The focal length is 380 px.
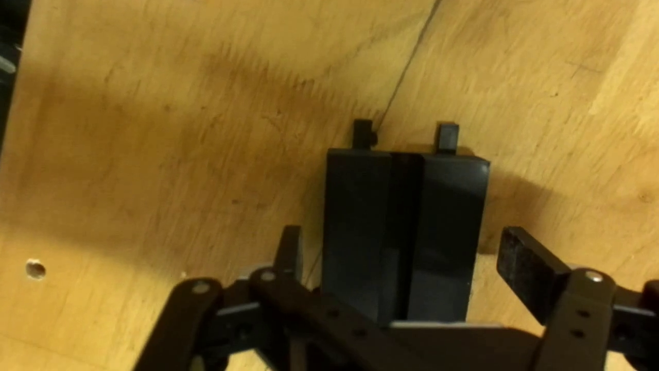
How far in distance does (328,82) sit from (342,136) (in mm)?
23

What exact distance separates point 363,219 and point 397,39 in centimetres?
7.3

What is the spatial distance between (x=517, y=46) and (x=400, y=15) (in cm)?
4.8

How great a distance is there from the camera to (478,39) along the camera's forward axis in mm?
149

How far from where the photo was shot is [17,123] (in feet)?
0.517

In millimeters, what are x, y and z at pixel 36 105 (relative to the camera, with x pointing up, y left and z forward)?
(34, 122, 156)

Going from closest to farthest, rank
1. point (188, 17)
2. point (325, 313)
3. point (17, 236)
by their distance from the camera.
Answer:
1. point (325, 313)
2. point (188, 17)
3. point (17, 236)

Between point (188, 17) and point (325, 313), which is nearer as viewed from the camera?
point (325, 313)

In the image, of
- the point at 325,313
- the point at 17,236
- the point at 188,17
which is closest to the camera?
the point at 325,313

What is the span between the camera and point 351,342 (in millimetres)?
80

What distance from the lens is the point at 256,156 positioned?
16.1cm

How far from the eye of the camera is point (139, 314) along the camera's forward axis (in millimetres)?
181

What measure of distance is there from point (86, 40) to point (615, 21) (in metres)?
0.208

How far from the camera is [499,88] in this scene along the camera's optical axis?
15.4 centimetres

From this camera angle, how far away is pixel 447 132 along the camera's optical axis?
0.515 ft

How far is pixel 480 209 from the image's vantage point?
0.500ft

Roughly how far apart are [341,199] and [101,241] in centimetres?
11.1

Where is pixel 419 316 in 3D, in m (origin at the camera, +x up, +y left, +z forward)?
(-0.056, -0.038, 0.164)

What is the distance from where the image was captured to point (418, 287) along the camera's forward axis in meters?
0.161

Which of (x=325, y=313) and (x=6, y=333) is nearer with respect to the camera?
(x=325, y=313)

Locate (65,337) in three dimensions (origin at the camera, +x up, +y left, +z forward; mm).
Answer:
(-73, 130, 184)

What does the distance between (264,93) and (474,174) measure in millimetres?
90
